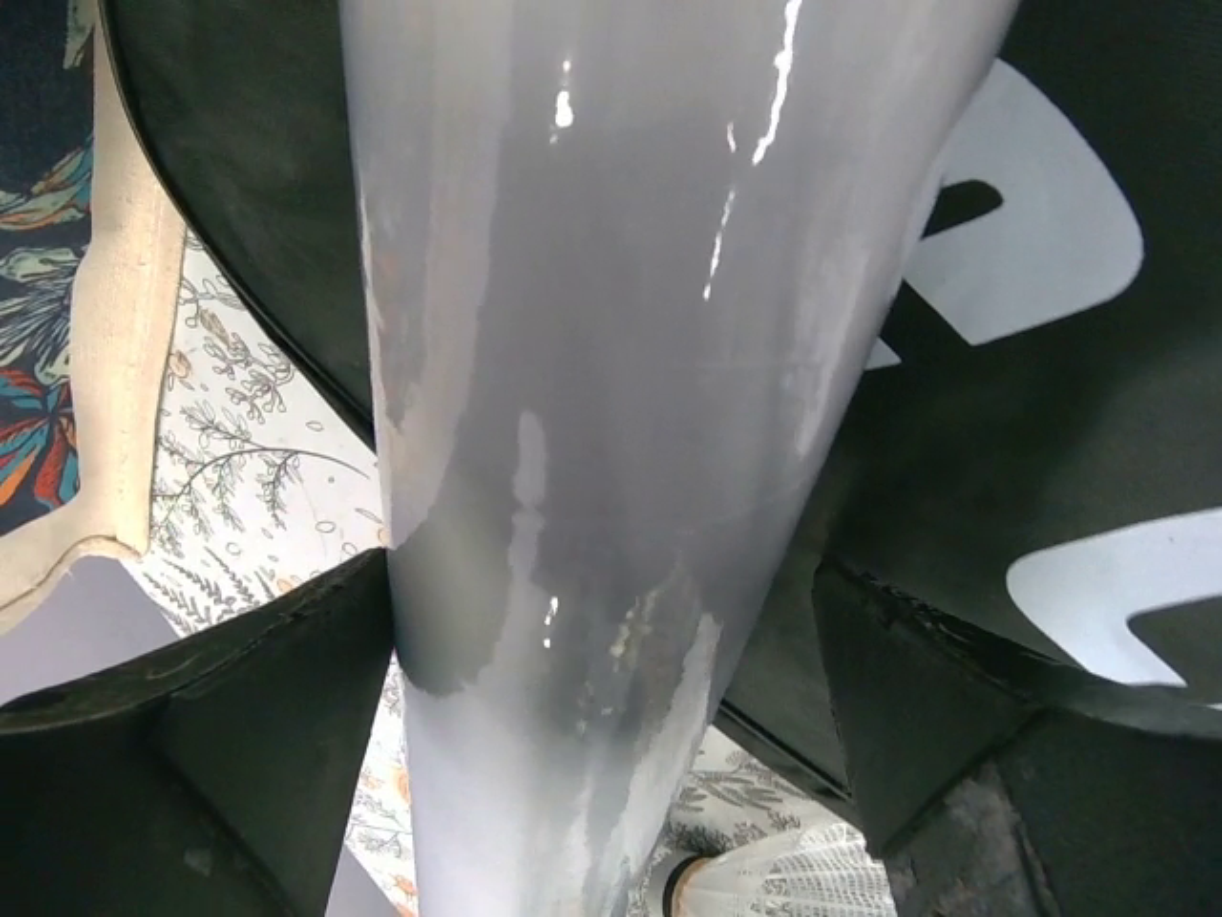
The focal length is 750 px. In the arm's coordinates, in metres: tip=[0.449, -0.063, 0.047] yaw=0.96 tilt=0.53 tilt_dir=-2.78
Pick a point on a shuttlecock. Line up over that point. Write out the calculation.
Shuttlecock: at (816, 870)
Going straight down, the gripper lands at: (604, 562)
Gap right in the image ≈ 0.055 m
Gap up in the image ≈ -0.129 m
Image right, in the arm's axes = (cos(yaw), sin(yaw)) = (cos(0.96), sin(0.96)) = (0.574, 0.819)
Image up, in the arm's axes = (-sin(yaw), cos(yaw)) = (-0.819, 0.574)
Move = gap right × image right + gap up × image up = 0.055 × (0.574, 0.819) + (-0.129) × (-0.819, 0.574) = (0.137, -0.029) m
Goal = tip + move = (0.449, -0.063) + (0.137, -0.029) = (0.586, -0.092) m
Length of the move = √(0.137² + (-0.029)²) = 0.140 m
Lined up to begin with (within 0.02 m)? 0.140 ≥ 0.02, so no
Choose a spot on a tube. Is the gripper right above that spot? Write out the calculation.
Tube: at (642, 211)
Going straight down, the gripper lands at: (604, 562)
Gap right in the image ≈ 0.022 m
Gap up in the image ≈ 0.080 m
Image right, in the arm's axes = (cos(yaw), sin(yaw)) = (cos(0.96), sin(0.96)) = (0.574, 0.819)
Image up, in the arm's axes = (-sin(yaw), cos(yaw)) = (-0.819, 0.574)
Move = gap right × image right + gap up × image up = 0.022 × (0.574, 0.819) + 0.080 × (-0.819, 0.574) = (-0.053, 0.064) m
Goal = tip + move = (0.449, -0.063) + (-0.053, 0.064) = (0.396, 0.001) m
Length of the move = √((-0.053)² + 0.064²) = 0.083 m
Lined up (within 0.02 m)? 0.083 ≥ 0.02, so no
